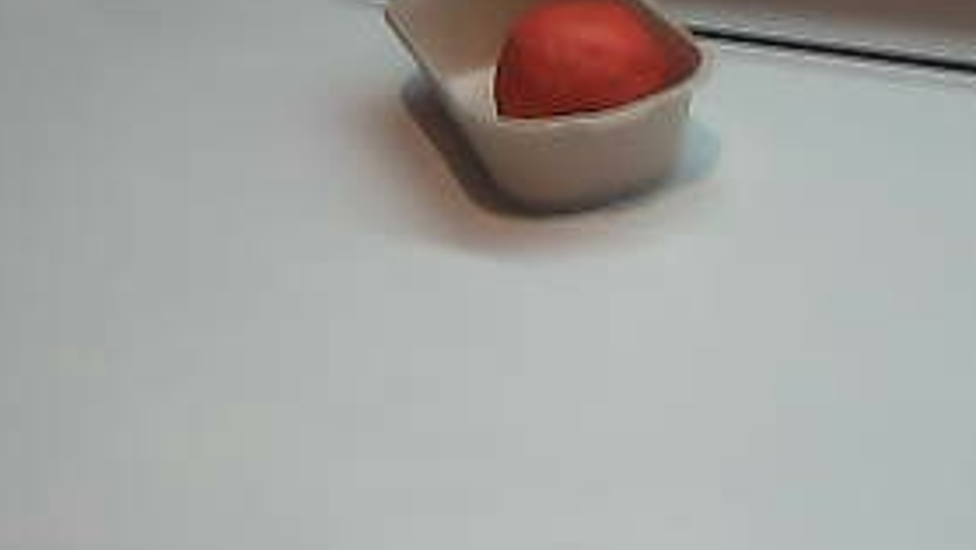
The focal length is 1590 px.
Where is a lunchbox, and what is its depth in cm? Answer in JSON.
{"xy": [568, 166], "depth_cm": 63.6}
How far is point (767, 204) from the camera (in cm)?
65.1
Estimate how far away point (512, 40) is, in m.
0.657
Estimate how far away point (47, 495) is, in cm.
53.3
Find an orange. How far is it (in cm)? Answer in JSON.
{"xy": [589, 54], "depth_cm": 63.9}
